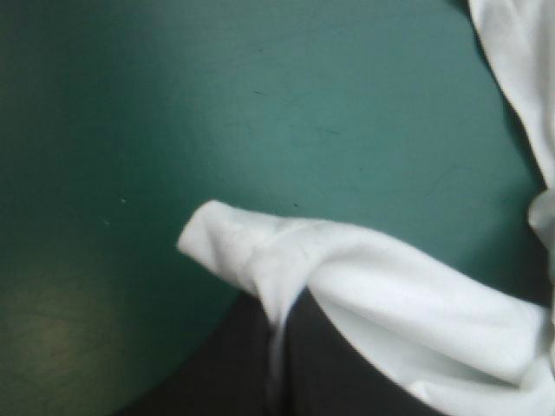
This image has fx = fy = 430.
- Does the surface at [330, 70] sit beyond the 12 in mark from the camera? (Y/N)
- N
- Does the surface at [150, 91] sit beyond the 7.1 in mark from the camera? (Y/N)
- Y
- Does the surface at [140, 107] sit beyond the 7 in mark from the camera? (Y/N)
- Y
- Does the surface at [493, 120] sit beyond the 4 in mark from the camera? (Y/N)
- Y
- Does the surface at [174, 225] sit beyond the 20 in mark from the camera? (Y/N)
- N
